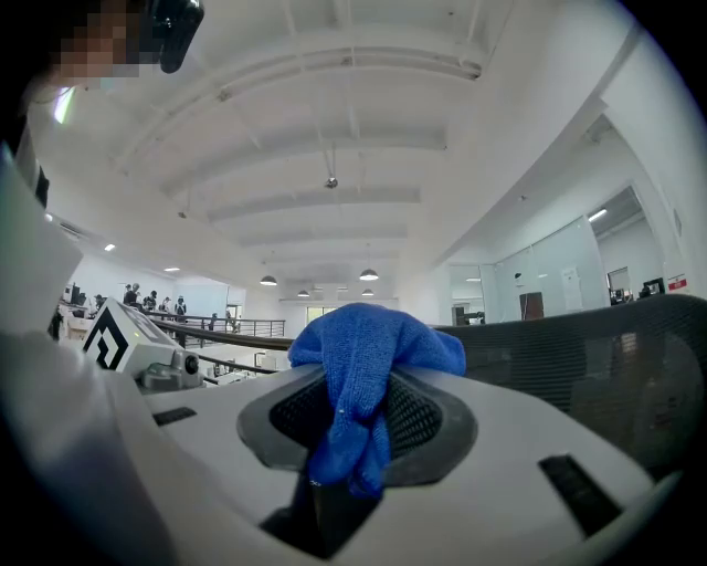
The distance from the cloth located at (x=365, y=354) to the spot at pixel (x=340, y=327) is 21mm.
The cloth located at (x=365, y=354) has a depth from the camera of 89mm.
The distance from the camera to the spot at pixel (x=318, y=216) comes out to 3869mm.
Between the spot at pixel (x=483, y=357) and the spot at pixel (x=340, y=327), the nearer to the camera turns out to be the spot at pixel (x=340, y=327).
From the lens, the spot at pixel (x=355, y=368) is about 85mm away.
